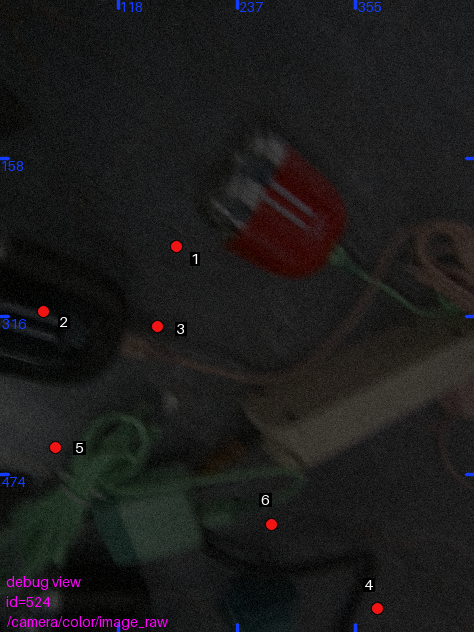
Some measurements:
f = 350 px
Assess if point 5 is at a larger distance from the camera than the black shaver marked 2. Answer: Yes.
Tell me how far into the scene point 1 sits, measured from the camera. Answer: Approximately 0.181 m.
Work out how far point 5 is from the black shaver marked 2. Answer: The distance is about 0.086 m.
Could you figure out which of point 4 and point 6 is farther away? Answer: Point 4, I'd say.
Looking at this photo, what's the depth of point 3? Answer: Around 0.187 m.
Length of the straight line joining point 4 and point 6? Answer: ~0.164 m
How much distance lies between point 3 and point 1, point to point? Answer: approx 0.043 m
